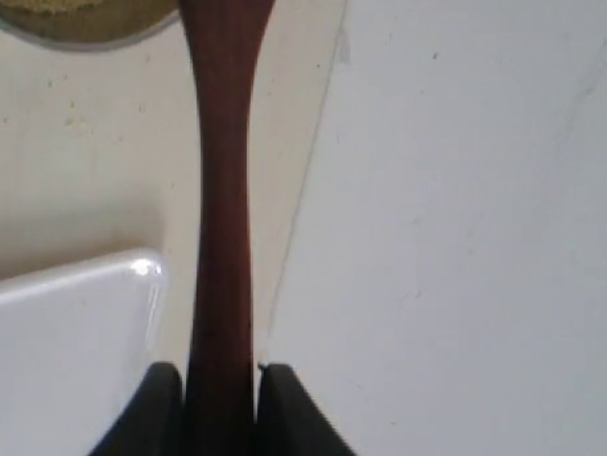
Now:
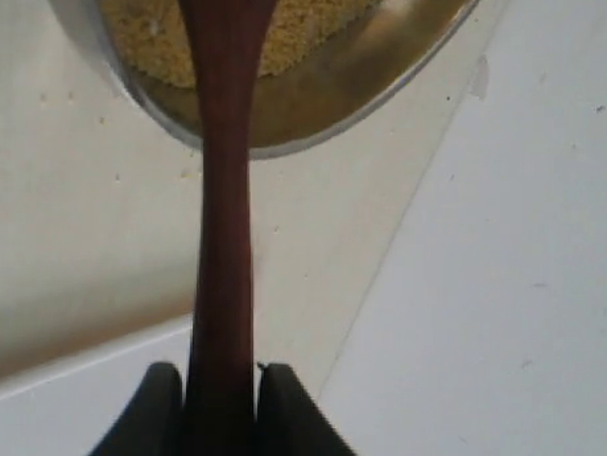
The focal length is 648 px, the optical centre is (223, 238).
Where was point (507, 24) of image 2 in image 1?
out of view
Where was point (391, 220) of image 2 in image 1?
[294, 183]
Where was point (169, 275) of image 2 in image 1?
[75, 220]
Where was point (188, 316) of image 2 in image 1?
[101, 262]
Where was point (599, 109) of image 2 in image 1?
[436, 54]
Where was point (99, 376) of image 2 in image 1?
[24, 315]
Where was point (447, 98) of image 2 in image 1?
[319, 66]
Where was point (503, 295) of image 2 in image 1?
[395, 233]
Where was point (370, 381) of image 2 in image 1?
[305, 341]
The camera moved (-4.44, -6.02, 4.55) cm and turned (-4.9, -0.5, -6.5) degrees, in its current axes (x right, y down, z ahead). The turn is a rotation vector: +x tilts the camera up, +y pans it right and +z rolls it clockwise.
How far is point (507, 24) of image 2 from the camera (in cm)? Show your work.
In image 1: out of view, so can't triangulate
Depth by eye ≈ 34.3 cm
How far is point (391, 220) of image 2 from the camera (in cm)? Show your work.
In image 1: (294, 183)
Lens distortion: small
Corrected for the turn = (294, 183) rotated by (4.9, 0.5, 6.5) degrees = (309, 136)
Shift in y = 136 − 220 = -84 px
Pixels from centre = 136 − 238 = -102 px
Depth = (focal length × move down − pixels from centre × move ahead) / shift = (648 × (-6.02) − (-102) × 4.55) / (-84) = (-3900.96 − (-464.1)) / (-84) = -3436.86 / (-84) = 40.9 cm
